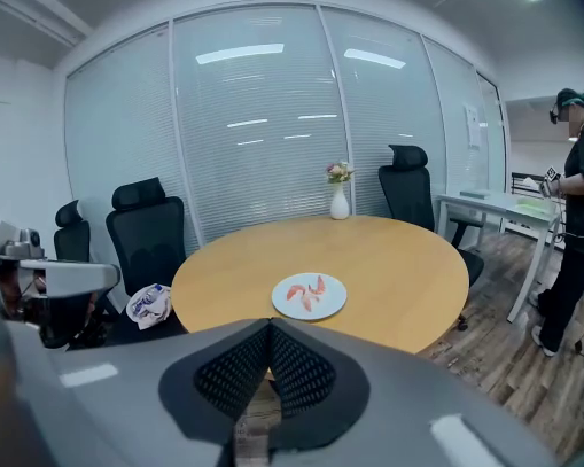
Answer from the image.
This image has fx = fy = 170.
Is the camera closer to the surface at (179,261) than to the surface at (321,152)?

Yes

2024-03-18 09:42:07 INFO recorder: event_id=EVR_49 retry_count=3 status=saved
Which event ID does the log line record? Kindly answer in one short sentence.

The recorded event ID is EVR_49.

Estimate the camera's range to the surface at (211,223). In cm, please.

106.9 cm

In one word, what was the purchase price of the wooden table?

Unknown

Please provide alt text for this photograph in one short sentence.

A robotic gripper faces a round wooden table in an office with black chairs and frosted glass partitions.

How much farther off is the surface at (234,126) than the shrimp at (296,289), in cm?

56.5 cm

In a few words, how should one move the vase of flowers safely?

Grip gently and keep upright.

